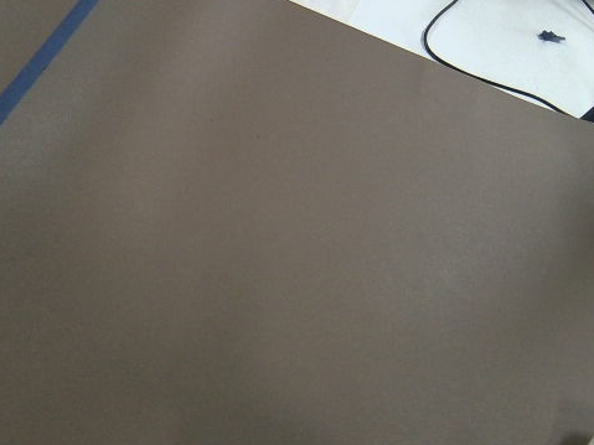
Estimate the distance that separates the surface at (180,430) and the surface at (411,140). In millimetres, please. 209 mm or so.
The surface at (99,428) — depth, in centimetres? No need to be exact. Estimated at 22 cm.
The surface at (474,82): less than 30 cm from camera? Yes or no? no
